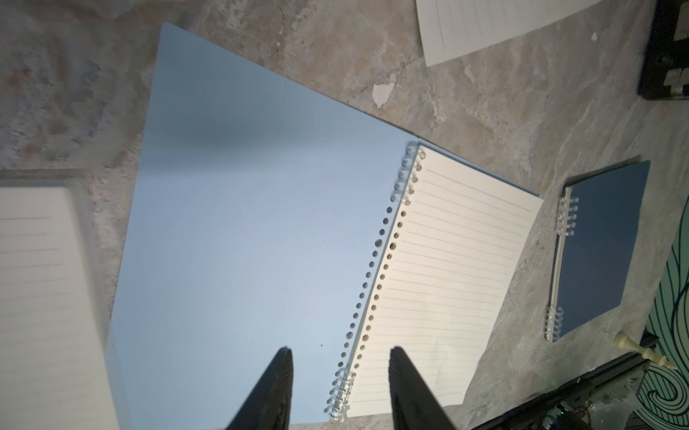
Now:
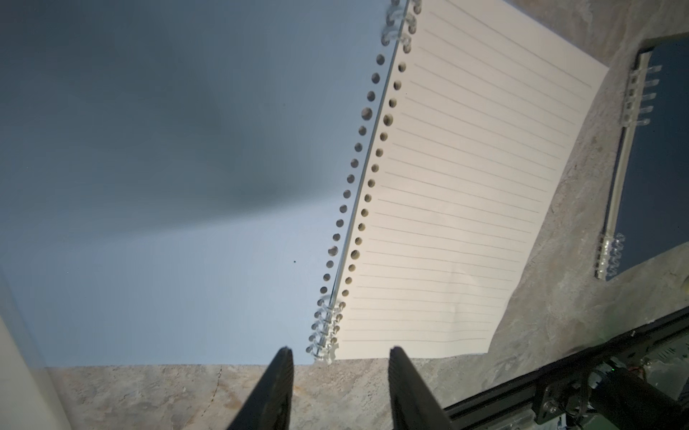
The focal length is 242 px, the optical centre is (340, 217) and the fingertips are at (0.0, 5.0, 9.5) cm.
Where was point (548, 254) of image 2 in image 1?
[507, 324]
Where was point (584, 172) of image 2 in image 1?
[531, 264]
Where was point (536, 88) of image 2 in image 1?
[494, 216]
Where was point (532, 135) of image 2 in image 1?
[492, 245]
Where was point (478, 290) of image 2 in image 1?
[455, 356]
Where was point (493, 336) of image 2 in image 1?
[467, 390]
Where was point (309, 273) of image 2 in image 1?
[330, 353]
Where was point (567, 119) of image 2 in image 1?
[516, 233]
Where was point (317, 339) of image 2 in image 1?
[332, 402]
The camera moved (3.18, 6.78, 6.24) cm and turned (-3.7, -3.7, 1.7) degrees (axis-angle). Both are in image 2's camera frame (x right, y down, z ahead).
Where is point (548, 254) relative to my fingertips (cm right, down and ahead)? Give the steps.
Same point in image 1: (507, 324)
Lens distortion: small, but non-square pixels can throw off triangulation
Depth ≈ 23.7 cm
Right of the camera ≈ 20.4 cm
Down from the camera ≈ 3.4 cm
Offset = (right, down, depth) - fingertips = (20.4, 3.4, 23.7) - (0.0, 5.0, 9.5) = (20.4, -1.6, 14.2) cm
Between the fingers? no
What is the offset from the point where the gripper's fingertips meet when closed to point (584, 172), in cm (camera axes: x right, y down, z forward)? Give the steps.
Same point in image 1: (531, 264)
Lens distortion: small, but non-square pixels can throw off triangulation
Depth ≈ 21.9 cm
Right of the camera ≈ 22.1 cm
Down from the camera ≈ -3.9 cm
Offset = (right, down, depth) - fingertips = (22.1, -3.9, 21.9) - (0.0, 5.0, 9.5) = (22.1, -8.9, 12.4) cm
Between the fingers? no
